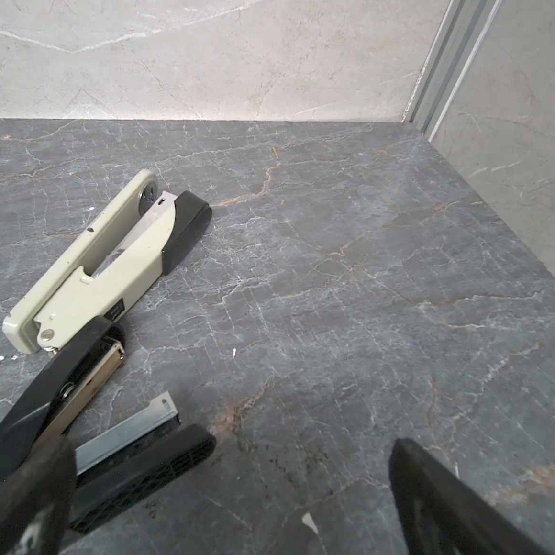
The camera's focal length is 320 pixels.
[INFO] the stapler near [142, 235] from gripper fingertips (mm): 158
